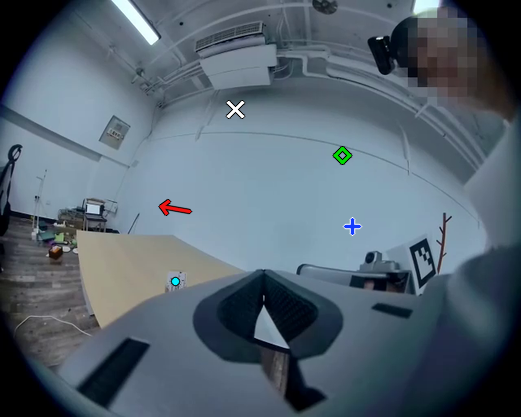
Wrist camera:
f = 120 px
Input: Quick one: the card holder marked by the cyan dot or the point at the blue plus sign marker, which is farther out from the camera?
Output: the point at the blue plus sign marker
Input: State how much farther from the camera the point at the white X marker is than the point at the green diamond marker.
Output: around 0.45m
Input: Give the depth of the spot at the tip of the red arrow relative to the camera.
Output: around 1.42m
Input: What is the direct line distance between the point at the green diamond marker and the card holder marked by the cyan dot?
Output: around 1.59m
